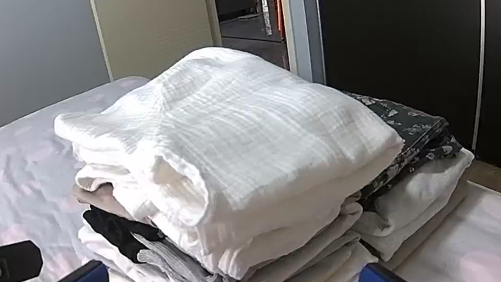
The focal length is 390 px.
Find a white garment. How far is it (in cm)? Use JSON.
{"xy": [214, 146], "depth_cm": 29.5}
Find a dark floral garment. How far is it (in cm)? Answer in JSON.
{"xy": [426, 137], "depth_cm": 44.8}
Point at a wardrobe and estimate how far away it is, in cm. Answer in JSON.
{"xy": [491, 20], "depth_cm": 107.8}
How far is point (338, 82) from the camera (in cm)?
184.1
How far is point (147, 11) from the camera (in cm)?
210.8
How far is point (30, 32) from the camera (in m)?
1.819
